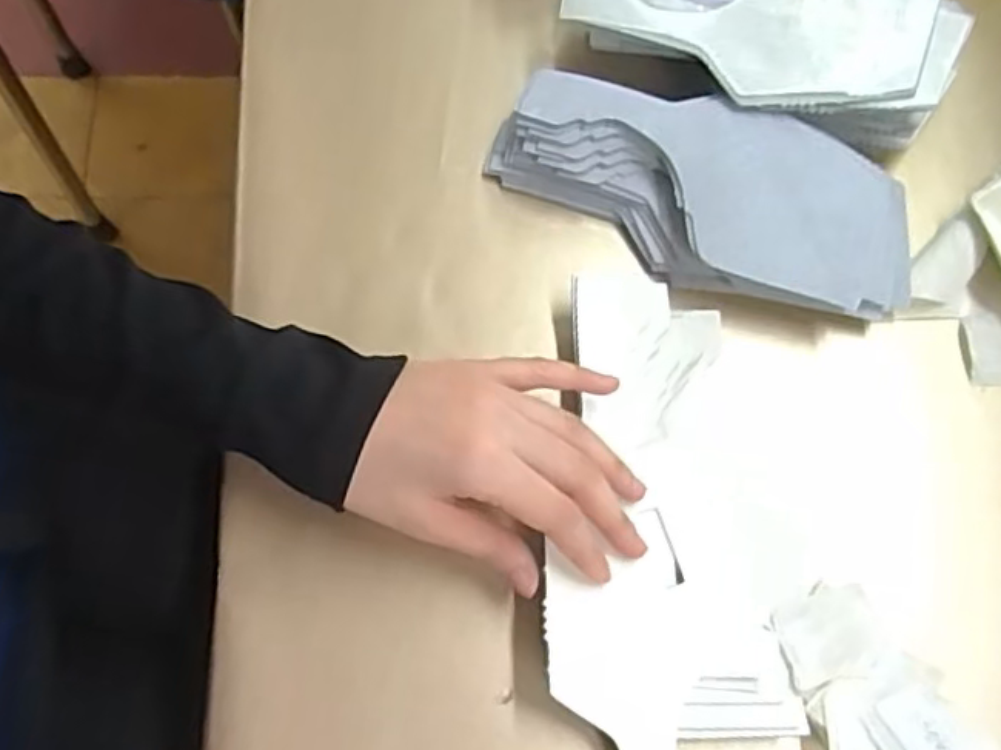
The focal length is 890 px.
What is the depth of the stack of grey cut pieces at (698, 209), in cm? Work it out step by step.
Edge pixels: (487, 160), (909, 235)
Actual size ~ 21.4 cm
Size in the image = sqrt((909 - 487)**2 + (235 - 160)**2) = 429 px
Distance = focal length * actual size / size in the image = 890 * 21.4 / 429 = 44.4 cm
